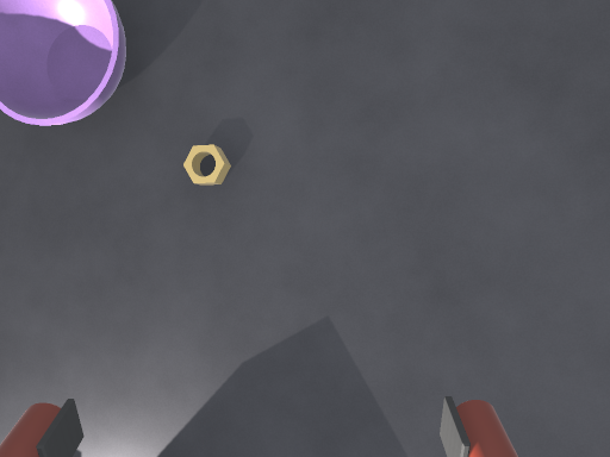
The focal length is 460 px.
axial distance tip to the bowl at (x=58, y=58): 16.9 cm.
approach-axis distance from the gripper tips to point (x=479, y=92): 12.6 cm.
the nut from fingertips, gripper axes: 4.4 cm left, 4.2 cm up, 13.3 cm forward.
point (x=296, y=33) position wrt fingertips: 0.7 cm right, 10.3 cm up, 15.3 cm forward.
L/R of the bowl w.r.t. gripper: Left.
jaw alignment to point (x=479, y=92): 9.5 cm right, 7.7 cm up.
